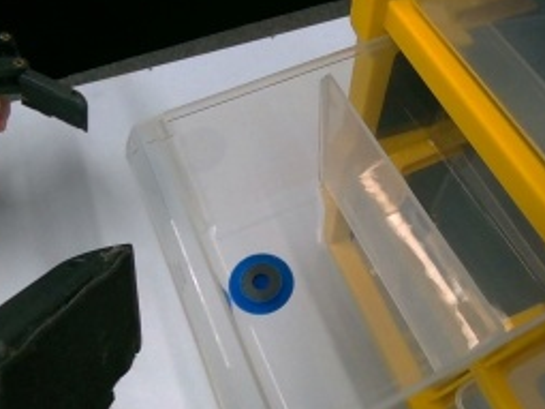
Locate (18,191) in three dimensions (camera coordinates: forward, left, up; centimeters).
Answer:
(38.8, 20.0, 1.0)

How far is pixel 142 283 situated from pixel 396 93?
0.229m

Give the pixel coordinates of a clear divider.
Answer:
(390, 225)

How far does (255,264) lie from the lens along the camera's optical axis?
0.688ft

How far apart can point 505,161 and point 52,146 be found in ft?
1.239

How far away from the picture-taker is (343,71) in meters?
0.185

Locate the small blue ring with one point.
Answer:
(261, 285)

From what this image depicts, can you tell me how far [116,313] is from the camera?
0.080 meters

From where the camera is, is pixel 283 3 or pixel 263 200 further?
pixel 283 3

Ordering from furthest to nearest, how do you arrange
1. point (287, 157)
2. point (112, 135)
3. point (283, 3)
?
point (283, 3)
point (112, 135)
point (287, 157)

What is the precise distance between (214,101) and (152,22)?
4.116ft

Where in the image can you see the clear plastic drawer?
(219, 375)

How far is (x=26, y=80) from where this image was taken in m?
0.284

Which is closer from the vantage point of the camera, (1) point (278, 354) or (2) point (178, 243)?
(2) point (178, 243)

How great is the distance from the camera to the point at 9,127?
423 mm

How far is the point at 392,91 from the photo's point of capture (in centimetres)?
20.8

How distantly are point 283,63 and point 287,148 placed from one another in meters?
0.277

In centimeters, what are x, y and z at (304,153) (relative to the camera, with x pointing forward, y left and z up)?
(21.4, -1.5, 2.3)

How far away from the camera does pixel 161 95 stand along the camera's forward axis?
0.439 metres

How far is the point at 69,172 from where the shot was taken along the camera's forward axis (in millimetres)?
397
